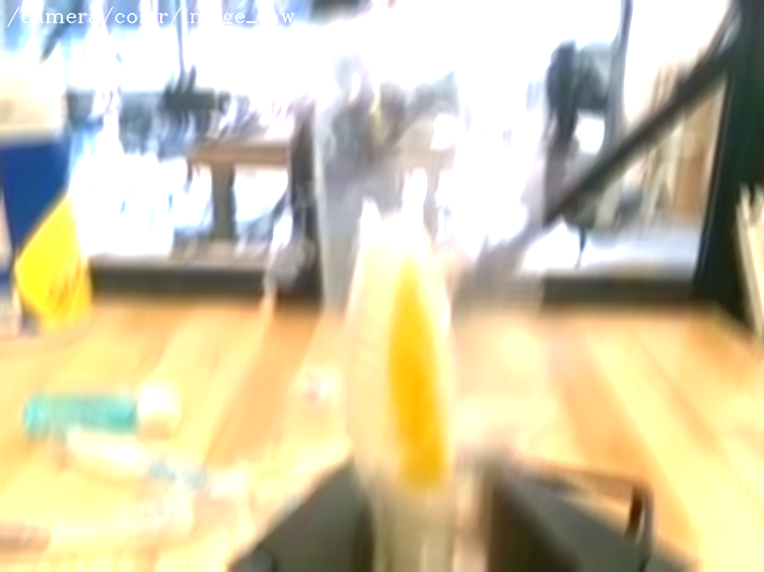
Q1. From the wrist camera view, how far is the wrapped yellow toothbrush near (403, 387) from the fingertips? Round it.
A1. 0.03m

